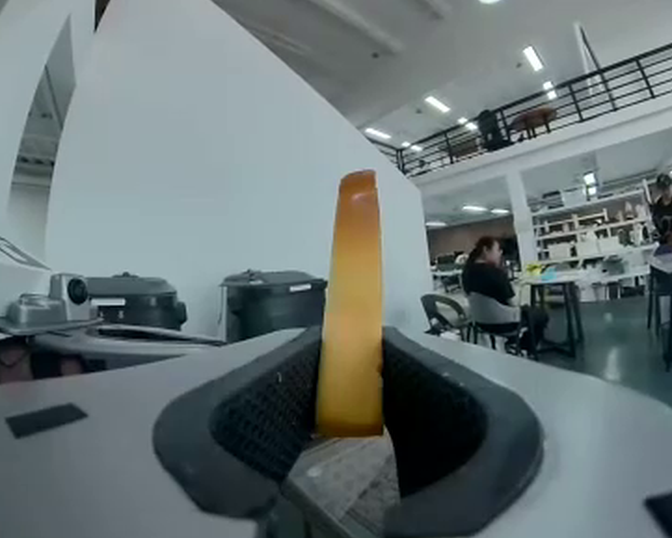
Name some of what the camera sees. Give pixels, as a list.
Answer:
- bread [354,274]

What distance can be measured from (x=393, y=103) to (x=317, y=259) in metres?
5.463

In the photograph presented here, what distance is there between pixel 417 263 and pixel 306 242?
1.673 meters

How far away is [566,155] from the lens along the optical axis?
11.024 ft

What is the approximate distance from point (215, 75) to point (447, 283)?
747.5 cm

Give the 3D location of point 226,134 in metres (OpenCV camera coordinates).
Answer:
(-0.832, -0.949, 1.839)

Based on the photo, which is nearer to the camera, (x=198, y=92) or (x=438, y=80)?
(x=198, y=92)

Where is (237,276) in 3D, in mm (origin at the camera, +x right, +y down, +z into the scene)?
(-575, 57, 1642)

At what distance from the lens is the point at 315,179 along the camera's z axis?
2431mm

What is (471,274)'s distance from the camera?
2.084 meters

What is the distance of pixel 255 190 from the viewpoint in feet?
6.657

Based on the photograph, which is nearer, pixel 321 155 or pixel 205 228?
pixel 205 228

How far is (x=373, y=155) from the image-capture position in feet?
9.809

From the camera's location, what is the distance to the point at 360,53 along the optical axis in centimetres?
515.7

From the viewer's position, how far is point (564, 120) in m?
3.737

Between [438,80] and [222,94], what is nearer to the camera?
[222,94]

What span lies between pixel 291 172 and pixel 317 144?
0.458 meters

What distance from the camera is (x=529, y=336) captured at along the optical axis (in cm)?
203.3
